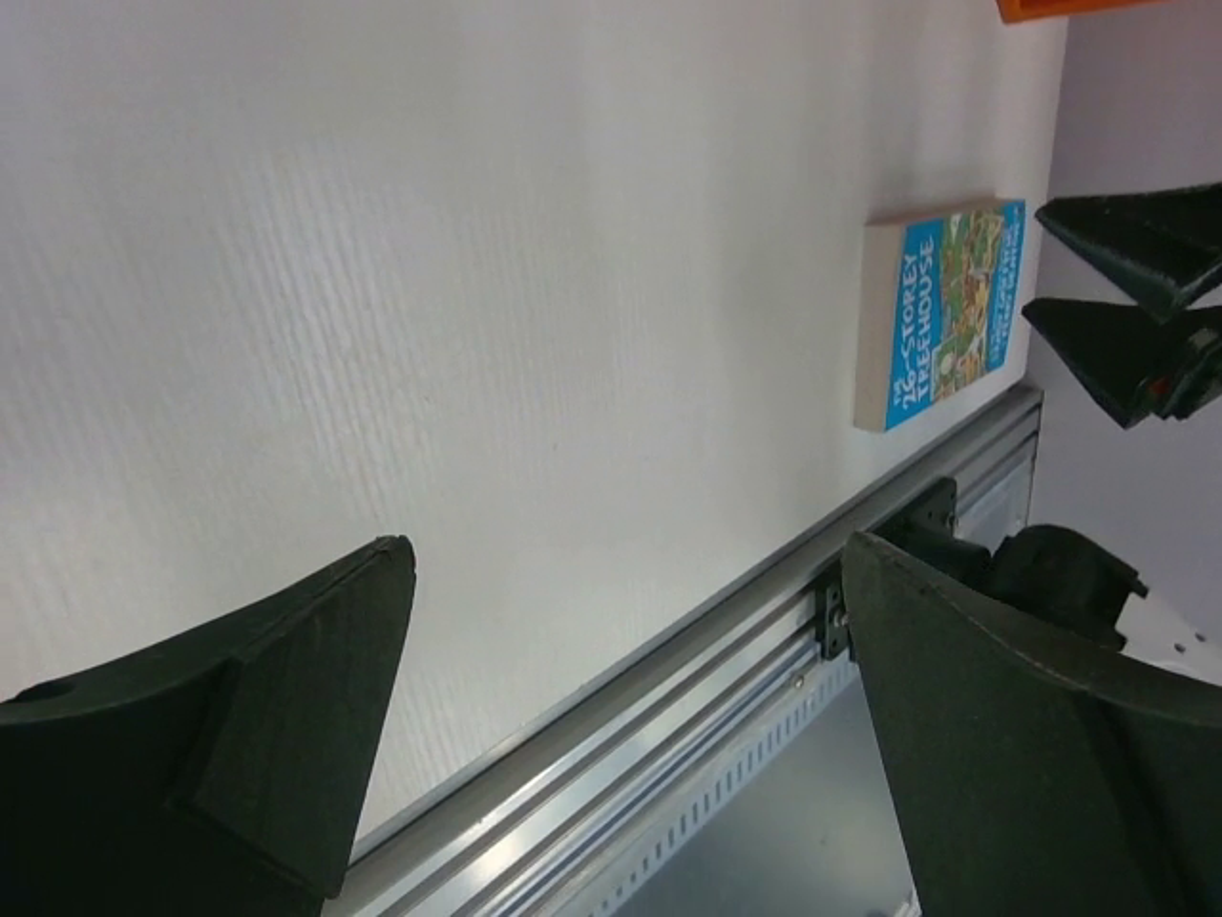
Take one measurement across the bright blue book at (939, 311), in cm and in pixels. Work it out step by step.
Real span: about 12.9 cm
Edges: (934, 401), (946, 211)
Apparent span = sqrt((946 - 934)^2 + (401 - 211)^2) = 190 px
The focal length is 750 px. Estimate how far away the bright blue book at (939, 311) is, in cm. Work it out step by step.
Depth = focal length * real span / apparent span = 750 * 12.9 / 190 = 50.9 cm
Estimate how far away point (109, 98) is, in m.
0.185
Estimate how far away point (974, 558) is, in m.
0.519
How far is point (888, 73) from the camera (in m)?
0.426
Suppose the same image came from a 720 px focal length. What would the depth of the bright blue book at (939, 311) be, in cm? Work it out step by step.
Depth = focal length * real span / apparent span = 720 * 12.9 / 190 = 48.9 cm
